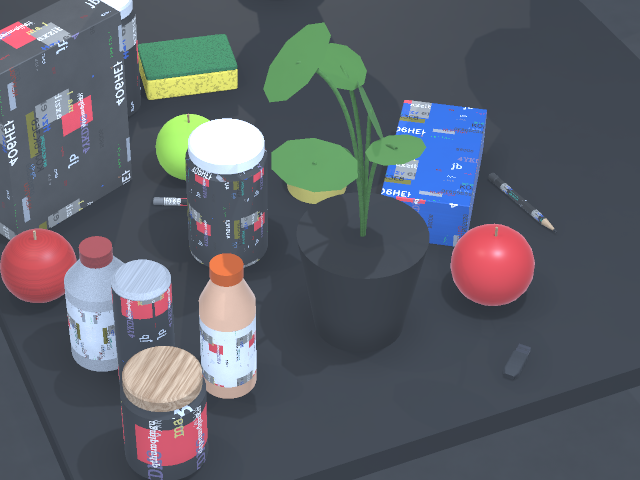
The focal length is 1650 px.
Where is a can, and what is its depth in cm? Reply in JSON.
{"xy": [141, 308], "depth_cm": 143.5}
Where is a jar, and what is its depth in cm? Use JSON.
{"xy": [164, 413], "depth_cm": 138.6}
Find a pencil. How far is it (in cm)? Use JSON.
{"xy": [520, 201], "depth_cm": 173.5}
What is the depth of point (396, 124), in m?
1.85
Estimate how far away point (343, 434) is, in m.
1.49
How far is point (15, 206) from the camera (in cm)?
164.2
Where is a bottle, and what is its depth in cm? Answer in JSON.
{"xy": [228, 329], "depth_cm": 146.3}
